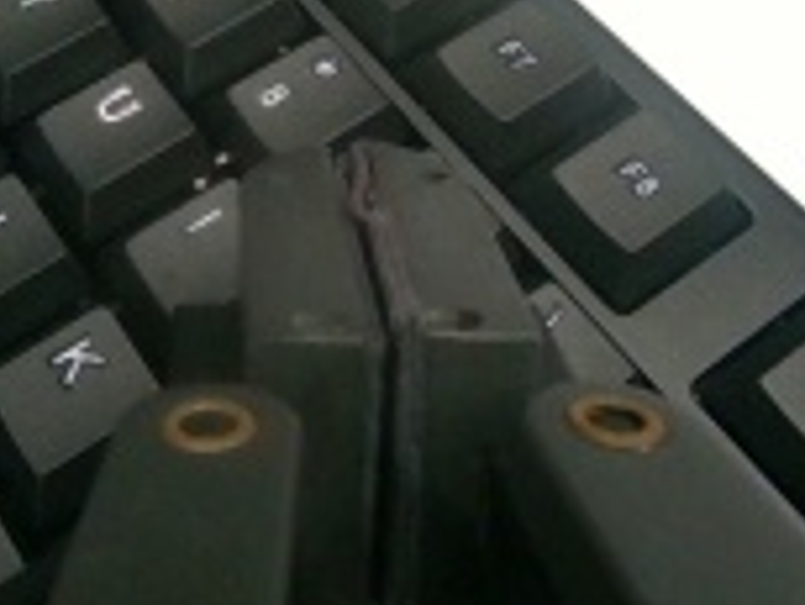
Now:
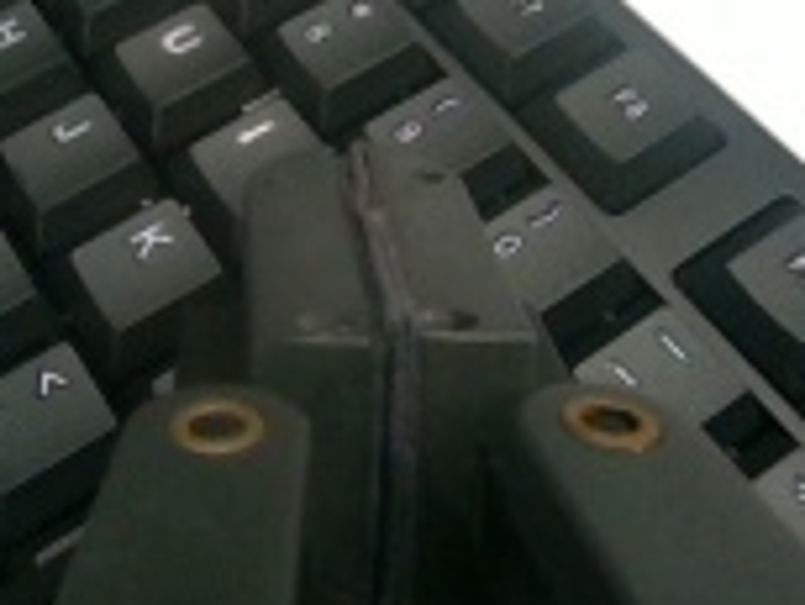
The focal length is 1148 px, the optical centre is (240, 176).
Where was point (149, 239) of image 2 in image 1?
[77, 358]
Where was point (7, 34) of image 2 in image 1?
out of view
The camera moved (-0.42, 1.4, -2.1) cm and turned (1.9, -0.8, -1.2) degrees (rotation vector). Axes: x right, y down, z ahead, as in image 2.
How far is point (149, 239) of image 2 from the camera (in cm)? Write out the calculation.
Same point in image 1: (77, 358)
Lens distortion: small
Without the rotation = (77, 358) rotated by (-1.9, 0.8, 1.2) degrees = (88, 394)
Disparity in y = 394 - 239 = 155 px
Pixels from centre = 394 - 176 = 218 px
Depth = (focal length · move down - pixels from centre · move ahead) / disparity = (1148 · 1.4 - 218 · (-2.1)) / 155 = (1607.2 - (-457.8)) / 155 = 2065 / 155 = 13.3 cm
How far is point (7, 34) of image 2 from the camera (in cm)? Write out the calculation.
Same point in image 1: out of view, so can't triangulate
Depth by eye ≈ 15.1 cm
